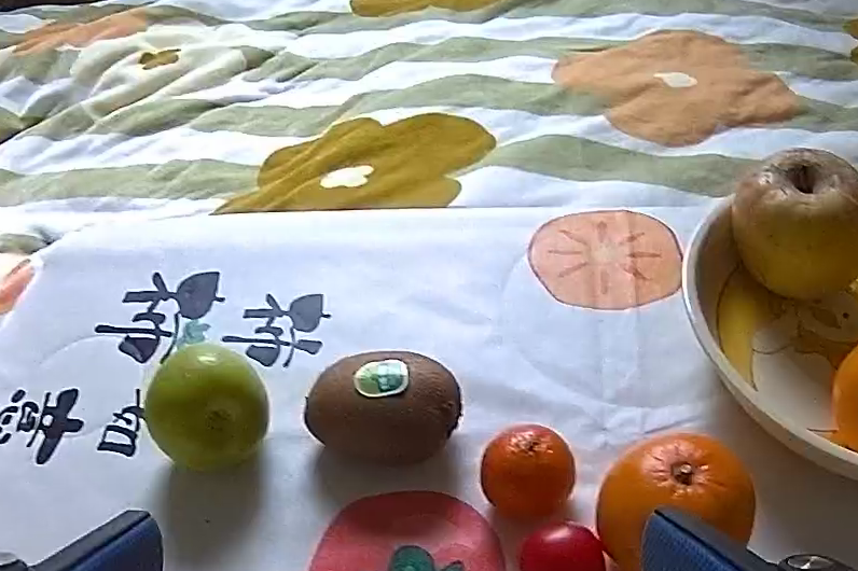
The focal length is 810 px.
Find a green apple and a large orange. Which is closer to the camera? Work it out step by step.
Green apple: pixel (208, 414), depth ≈ 31.7 cm
Large orange: pixel (681, 472), depth ≈ 25.9 cm
Comparison: 25.9 < 31.7
Closer: large orange
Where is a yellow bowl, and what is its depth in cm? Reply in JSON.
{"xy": [777, 350], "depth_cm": 34.0}
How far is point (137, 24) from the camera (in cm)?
114.2
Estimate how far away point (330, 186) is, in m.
0.800
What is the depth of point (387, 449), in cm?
31.6
